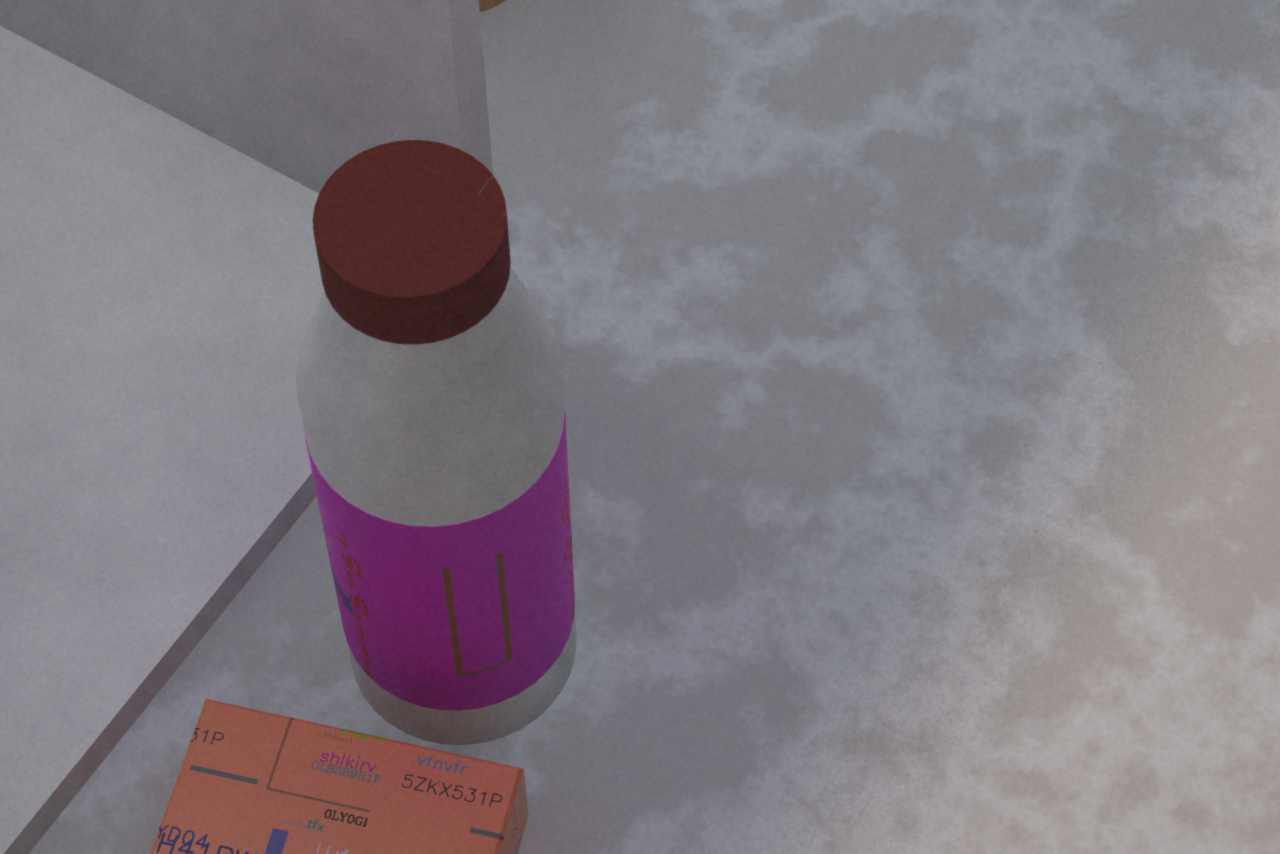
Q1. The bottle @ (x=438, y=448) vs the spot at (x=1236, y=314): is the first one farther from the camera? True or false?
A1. false

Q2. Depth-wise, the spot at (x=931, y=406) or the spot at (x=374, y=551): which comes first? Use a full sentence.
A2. Depth-wise, of the spot at (x=931, y=406) and the spot at (x=374, y=551), the nearer is the spot at (x=374, y=551).

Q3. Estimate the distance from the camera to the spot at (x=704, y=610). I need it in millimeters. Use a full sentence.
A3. The estimated depth of the spot at (x=704, y=610) from the camera is 565 millimeters.

